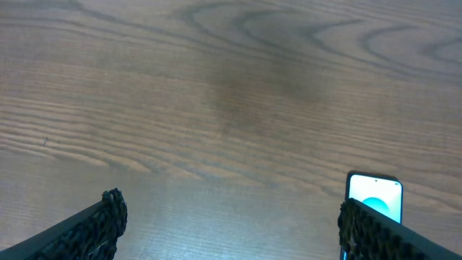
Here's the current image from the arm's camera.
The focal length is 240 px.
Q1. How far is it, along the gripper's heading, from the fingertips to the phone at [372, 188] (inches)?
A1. Approximately 7.2in

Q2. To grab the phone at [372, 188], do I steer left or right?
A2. Right

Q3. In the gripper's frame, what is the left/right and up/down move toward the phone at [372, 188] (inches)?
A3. 7.6in to the right, 5.5in down

